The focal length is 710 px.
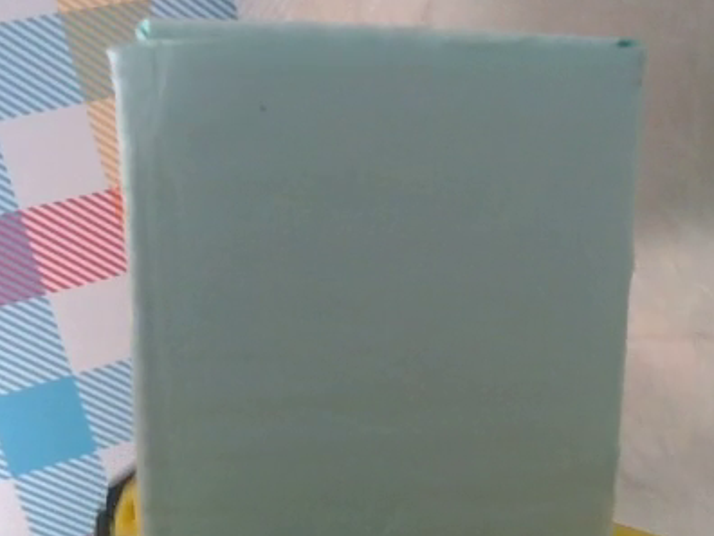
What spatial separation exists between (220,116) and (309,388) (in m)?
0.023

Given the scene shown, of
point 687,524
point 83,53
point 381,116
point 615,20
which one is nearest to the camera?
point 381,116

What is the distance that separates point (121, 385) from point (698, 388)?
656mm

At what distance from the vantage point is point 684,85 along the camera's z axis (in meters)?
0.166

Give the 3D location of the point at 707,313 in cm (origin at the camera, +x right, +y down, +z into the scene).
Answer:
(8.9, 1.1, 17.8)

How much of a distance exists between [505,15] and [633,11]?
63 millimetres

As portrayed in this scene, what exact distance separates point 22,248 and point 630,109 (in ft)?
2.407

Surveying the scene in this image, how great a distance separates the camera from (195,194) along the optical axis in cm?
5.6

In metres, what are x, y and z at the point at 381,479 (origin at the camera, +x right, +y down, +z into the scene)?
(0.002, 0.018, 0.060)

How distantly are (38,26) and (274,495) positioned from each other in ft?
2.425

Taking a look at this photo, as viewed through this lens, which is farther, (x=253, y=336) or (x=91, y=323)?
(x=91, y=323)

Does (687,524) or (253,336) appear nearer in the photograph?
(253,336)

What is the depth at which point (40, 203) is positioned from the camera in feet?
2.304

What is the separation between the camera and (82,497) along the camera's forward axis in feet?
2.432

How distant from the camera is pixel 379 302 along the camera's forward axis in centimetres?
5.8

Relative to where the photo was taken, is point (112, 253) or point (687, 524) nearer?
point (687, 524)

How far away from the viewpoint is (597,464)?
0.202ft

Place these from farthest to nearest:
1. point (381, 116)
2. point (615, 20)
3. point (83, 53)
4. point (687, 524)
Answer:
point (83, 53) > point (687, 524) > point (615, 20) > point (381, 116)

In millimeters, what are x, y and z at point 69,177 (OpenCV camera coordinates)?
(-286, -90, 708)

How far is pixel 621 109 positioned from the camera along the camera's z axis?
0.057 m

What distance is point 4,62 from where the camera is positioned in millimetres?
681

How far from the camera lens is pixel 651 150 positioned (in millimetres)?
183

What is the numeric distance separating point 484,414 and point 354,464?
0.012m
